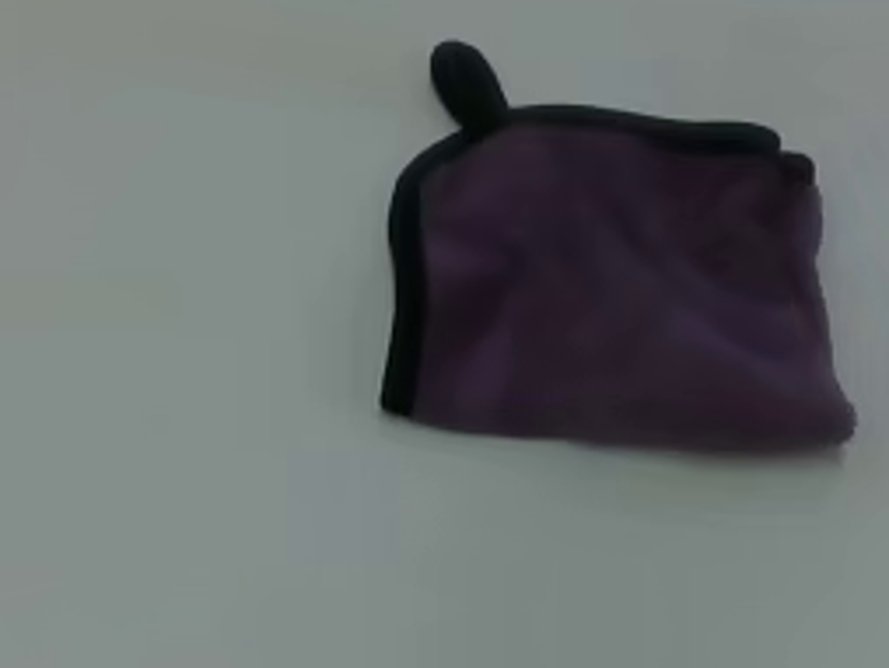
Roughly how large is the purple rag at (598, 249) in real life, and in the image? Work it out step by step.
Real size ~ 12.0 cm
Edge pixels: (389, 231), (815, 268)
Size in the image = sqrt((815 - 389)**2 + (268 - 231)**2) = 428 px
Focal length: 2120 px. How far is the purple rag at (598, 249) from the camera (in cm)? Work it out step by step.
Distance from the camera = focal length * real size / size in the image = 2120 * 12.0 / 428 = 59.4 cm
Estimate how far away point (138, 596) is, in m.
0.54
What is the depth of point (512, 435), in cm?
57.6
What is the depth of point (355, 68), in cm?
64.7
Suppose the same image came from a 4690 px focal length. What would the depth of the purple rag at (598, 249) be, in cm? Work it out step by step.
Distance from the camera = focal length * real size / size in the image = 4690 * 12.0 / 428 = 131.5 cm
